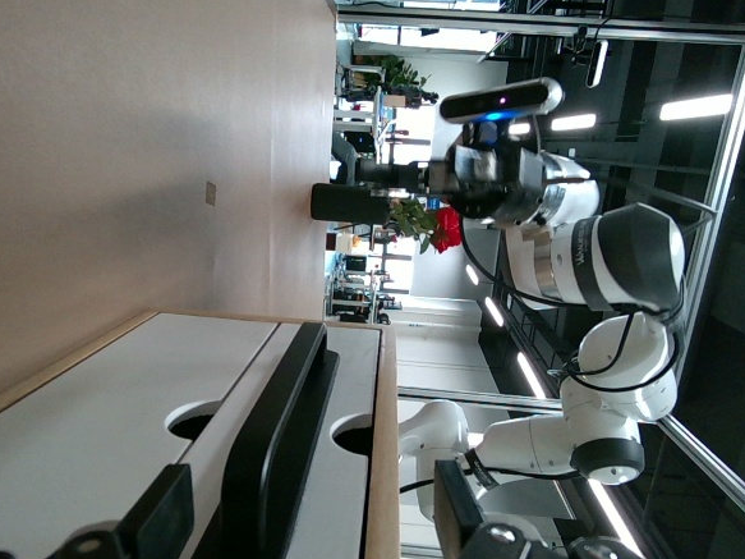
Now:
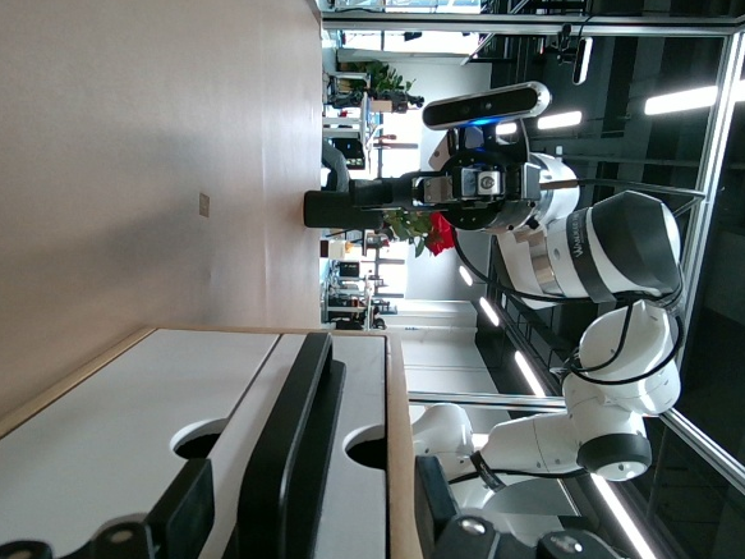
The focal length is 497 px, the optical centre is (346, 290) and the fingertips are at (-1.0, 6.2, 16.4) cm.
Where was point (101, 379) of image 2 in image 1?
[102, 358]
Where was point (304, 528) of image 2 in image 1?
[285, 507]
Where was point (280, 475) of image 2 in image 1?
[264, 455]
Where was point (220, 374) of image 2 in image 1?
[217, 358]
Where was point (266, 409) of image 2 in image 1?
[256, 394]
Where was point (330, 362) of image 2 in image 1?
[323, 352]
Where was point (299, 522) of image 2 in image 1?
[281, 501]
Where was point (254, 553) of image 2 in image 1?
[236, 525]
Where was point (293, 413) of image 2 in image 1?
[281, 398]
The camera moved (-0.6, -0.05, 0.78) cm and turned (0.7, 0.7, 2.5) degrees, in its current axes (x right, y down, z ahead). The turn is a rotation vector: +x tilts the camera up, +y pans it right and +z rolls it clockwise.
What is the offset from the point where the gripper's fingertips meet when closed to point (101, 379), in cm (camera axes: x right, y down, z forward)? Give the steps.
Same point in image 1: (102, 358)
Lens distortion: small
With the camera's turn undone = (102, 358) rotated by (-0.7, -0.7, -2.5) degrees = (97, 375)
Disparity in x = 97 - 101 = -4 px, too small to triangulate
Depth ≈ 30.5 cm
Right of the camera ≈ -15.2 cm
Down from the camera ≈ 5.5 cm
From the fingertips = (right, down, depth) - fingertips = (-15.2, 5.5, 30.5) - (-1.0, 6.2, 16.4) = (-14.2, -0.7, 14.1) cm
Between the fingers? no
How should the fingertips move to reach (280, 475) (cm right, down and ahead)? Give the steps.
Same point in image 1: (264, 455)
Lens distortion: small
With the camera's turn undone = (264, 455) rotated by (-0.7, -0.7, -2.5) degrees = (265, 466)
Disparity in x = 265 - 280 = -15 px
Pixels from centre = 265 - 346 = -81 px
Depth = (focal length * move right - pixels from centre * move ahead) / disparity = (497 * (-0.6) - (-81) * 0.78) / (-15) = (-298.2 - (-63.18)) / (-15) = -235.02 / (-15) = 15.7 cm
Right of the camera = (x - centre x) * depth / focal length = (280 - 346) * 15.7 / 497 = -2.1 cm
Down from the camera = (y - centre y) * depth / focal length = (475 - 290) * 15.7 / 497 = 5.8 cm
From the fingertips = (right, down, depth) - fingertips = (-2.1, 5.8, 15.7) - (-1.0, 6.2, 16.4) = (-1.1, -0.4, -0.7) cm
Between the fingers? yes
